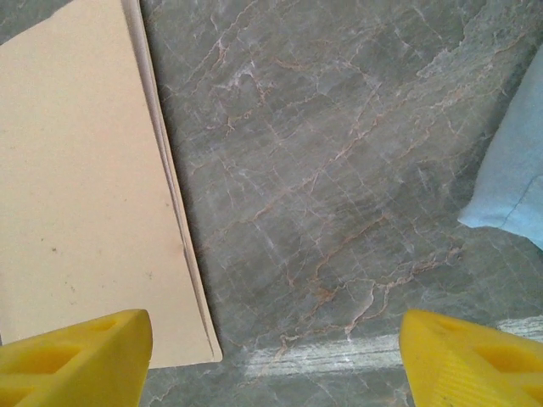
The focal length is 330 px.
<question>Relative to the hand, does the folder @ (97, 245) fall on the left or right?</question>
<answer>Should be left.</answer>
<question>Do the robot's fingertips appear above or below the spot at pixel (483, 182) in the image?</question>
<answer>In the image, the robot's fingertips are below the spot at pixel (483, 182).</answer>
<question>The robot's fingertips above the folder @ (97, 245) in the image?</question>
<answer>No.</answer>
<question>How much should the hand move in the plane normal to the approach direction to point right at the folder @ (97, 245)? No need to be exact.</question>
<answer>To center the folder @ (97, 245) on the tool axis, the gripper moves 16 centimeters to the left and 10 centimeters down.</answer>
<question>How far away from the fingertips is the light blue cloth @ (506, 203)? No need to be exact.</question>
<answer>Around 12 centimeters to the light blue cloth @ (506, 203).</answer>
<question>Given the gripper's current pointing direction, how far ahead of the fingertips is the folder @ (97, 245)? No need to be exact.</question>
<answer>Estimated 18 centimeters.</answer>
